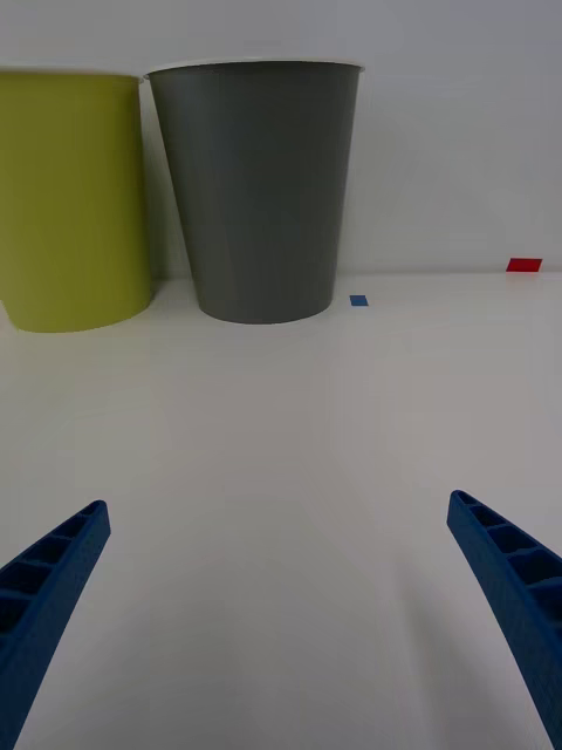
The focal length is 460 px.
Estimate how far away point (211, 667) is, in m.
0.174
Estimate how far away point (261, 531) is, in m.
0.234
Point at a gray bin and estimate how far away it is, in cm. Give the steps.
Pixel: (258, 178)
Edges: (255, 61), (255, 322)
Size in pixels = 322 − 61 = 261 px
Physical size ≈ 22.6 cm
Distance from the camera = focal length × physical size / size in pixels = 460 × 22.6 / 261 = 39.8 cm
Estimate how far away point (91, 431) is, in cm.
31.4
